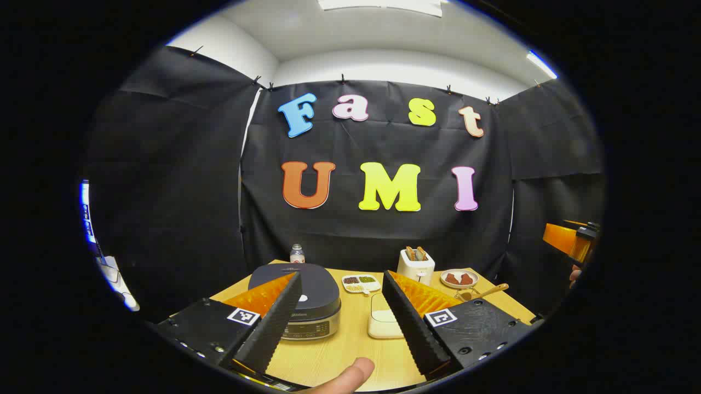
The rice cooker at <304, 300> sits 10.7 inches from the camera.
The point at <244, 206> sits 34.7 inches from the camera.
The small bottle at <297, 253> sits 24.3 inches from the camera.
The white toaster at <416, 266> sits 20.8 inches from the camera.
The point at <304, 223> sits 34.7 inches from the camera.
The point at <350, 117> sits 35.5 inches from the camera.
In the real scene, the rice cooker at <304, 300> and the small bottle at <297, 253> are separated by 14.3 inches, point to point.
Judging by eye, the point at <303, 185> is 35.2 inches from the camera.
